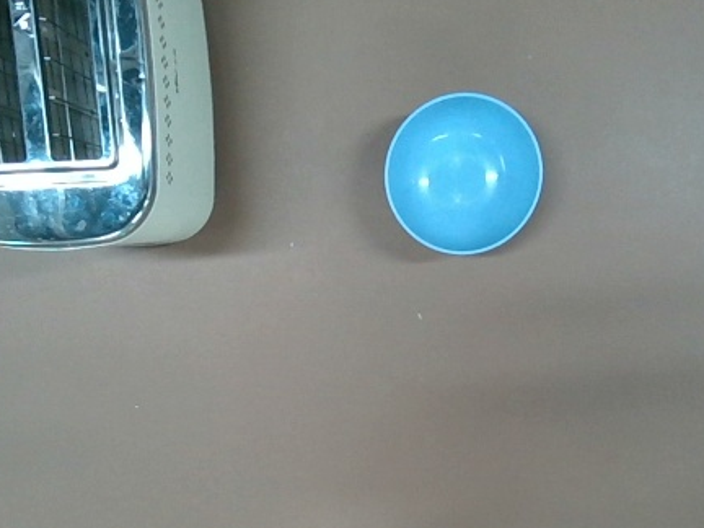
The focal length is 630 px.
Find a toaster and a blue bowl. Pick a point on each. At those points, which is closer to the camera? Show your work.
Toaster: pixel (64, 70), depth ≈ 43.5 cm
Blue bowl: pixel (465, 160), depth ≈ 56.9 cm
Depths: 43.5 < 56.9
Answer: toaster
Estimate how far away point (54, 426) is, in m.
0.633
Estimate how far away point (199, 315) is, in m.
0.612
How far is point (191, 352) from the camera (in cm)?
61.9
